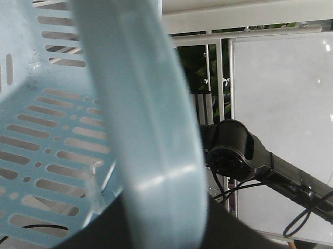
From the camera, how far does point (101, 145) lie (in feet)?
0.90

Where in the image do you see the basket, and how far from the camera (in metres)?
(146, 130), 0.062 metres

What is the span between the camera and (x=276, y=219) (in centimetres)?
136.8

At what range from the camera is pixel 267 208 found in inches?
53.63

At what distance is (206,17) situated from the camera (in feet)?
3.44

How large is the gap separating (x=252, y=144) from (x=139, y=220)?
0.41m

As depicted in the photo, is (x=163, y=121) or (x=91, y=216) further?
(x=91, y=216)

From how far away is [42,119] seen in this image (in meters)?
0.29

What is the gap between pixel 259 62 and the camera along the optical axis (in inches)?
39.93

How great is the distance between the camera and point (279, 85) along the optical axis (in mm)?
1025

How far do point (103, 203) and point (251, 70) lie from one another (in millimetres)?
938

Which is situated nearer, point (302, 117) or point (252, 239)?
point (252, 239)

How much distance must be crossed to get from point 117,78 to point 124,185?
0.088ft

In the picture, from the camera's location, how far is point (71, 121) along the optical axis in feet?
0.96

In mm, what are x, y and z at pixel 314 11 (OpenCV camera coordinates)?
(553, -371, 933)

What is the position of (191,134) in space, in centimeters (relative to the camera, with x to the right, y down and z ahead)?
(0.9, 0.6, 7.3)

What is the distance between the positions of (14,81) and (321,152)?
3.793 ft

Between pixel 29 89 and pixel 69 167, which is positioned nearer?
pixel 69 167
